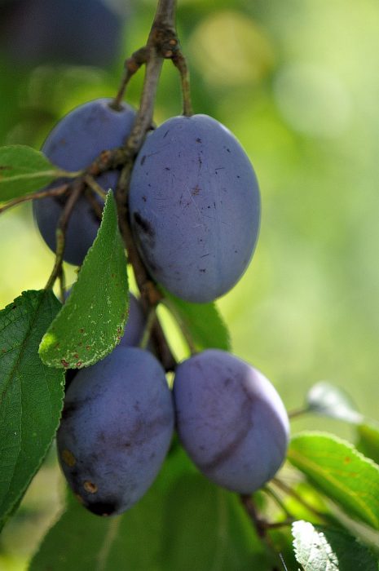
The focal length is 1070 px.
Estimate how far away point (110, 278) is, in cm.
24.8
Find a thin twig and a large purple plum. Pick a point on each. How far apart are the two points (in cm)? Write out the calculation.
Thin twig: at (63, 230), depth ≈ 26.6 cm
Large purple plum: at (195, 206), depth ≈ 25.7 cm
Gap across the image ≈ 3.3 cm
Depth gap = 26.6 - 25.7 = 0.9 cm
Total distance = sqrt(gap across the image^2 + depth gap^2) = sqrt(3.3^2 + 0.9^2) = 3.4 cm
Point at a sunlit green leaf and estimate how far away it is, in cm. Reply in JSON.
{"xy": [93, 303], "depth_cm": 24.0}
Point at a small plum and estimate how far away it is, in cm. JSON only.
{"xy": [116, 430], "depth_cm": 25.6}
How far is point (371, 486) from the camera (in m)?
0.281
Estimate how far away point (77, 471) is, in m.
0.259
